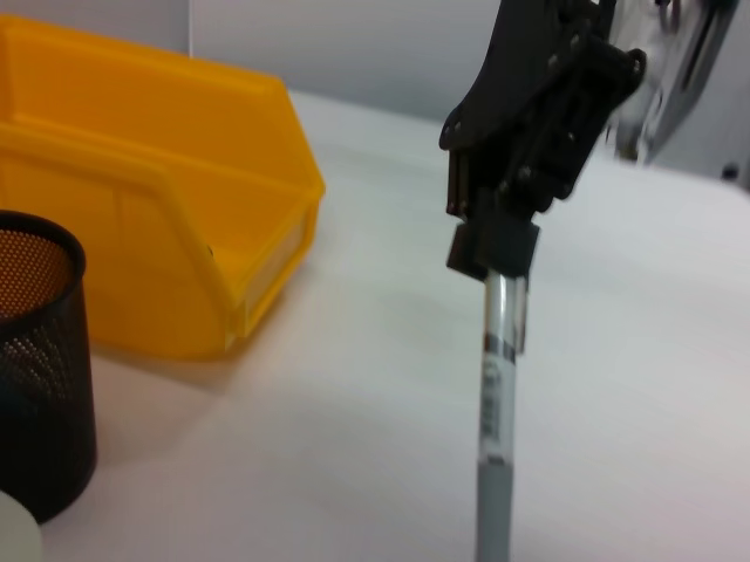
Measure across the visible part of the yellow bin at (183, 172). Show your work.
Actual size ≈ 17.3 cm
Edge pixels: (108, 343), (173, 54)
Size in pixels = √((173 − 108)² + (343 − 54)²) = 296 px
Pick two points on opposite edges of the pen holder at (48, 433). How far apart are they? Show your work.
Actual size ≈ 12.1 cm
Edge pixels: (48, 221), (48, 519)
Size in pixels = 519 − 221 = 298 px
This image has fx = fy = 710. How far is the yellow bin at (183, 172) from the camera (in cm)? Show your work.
Depth = focal length × actual size ÷ size in pixels = 710 × 17.3 ÷ 296 = 41.5 cm
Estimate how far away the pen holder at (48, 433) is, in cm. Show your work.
Depth = focal length × actual size ÷ size in pixels = 710 × 12.1 ÷ 298 = 28.8 cm
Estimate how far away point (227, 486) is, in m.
0.325
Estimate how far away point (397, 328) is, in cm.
44.2
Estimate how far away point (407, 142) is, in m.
0.691
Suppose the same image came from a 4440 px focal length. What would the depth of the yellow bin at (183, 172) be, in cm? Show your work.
Depth = focal length × actual size ÷ size in pixels = 4440 × 17.3 ÷ 296 = 259.5 cm
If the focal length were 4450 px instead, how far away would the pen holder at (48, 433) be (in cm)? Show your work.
Depth = focal length × actual size ÷ size in pixels = 4450 × 12.1 ÷ 298 = 180.7 cm
